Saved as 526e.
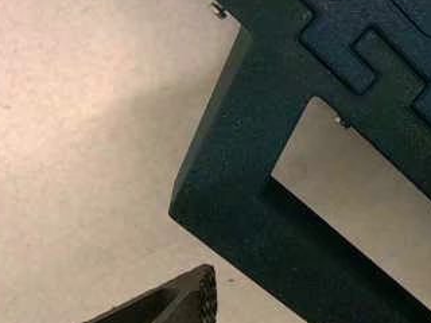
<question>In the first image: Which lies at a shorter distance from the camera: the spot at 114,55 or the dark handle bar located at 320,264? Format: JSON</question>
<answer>{"estimate": "dark handle bar located at 320,264"}</answer>
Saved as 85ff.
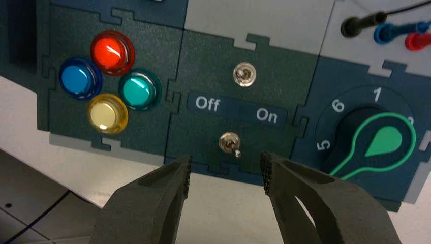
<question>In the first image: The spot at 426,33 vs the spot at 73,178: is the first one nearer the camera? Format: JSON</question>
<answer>{"estimate": true}</answer>
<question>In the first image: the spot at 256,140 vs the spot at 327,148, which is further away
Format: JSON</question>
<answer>{"estimate": "spot at 327,148"}</answer>
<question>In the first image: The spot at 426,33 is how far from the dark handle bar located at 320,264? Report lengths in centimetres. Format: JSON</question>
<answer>{"estimate_cm": 5.0}</answer>
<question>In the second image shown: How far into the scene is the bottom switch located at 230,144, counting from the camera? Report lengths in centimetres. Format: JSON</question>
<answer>{"estimate_cm": 16.8}</answer>
